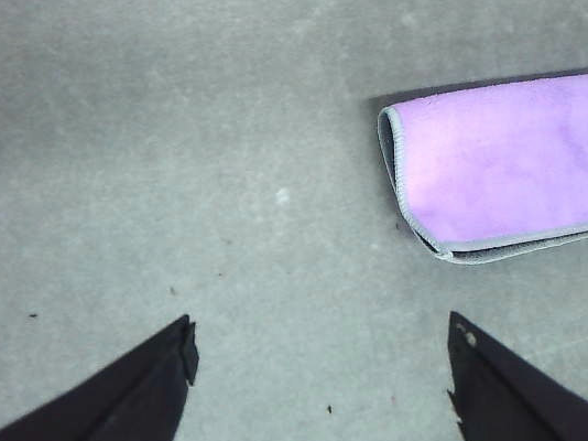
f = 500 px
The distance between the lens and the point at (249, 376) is 313 mm.
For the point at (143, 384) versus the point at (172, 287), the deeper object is the point at (172, 287).
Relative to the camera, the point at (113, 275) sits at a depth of 296 mm.
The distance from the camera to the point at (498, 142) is 316 mm.
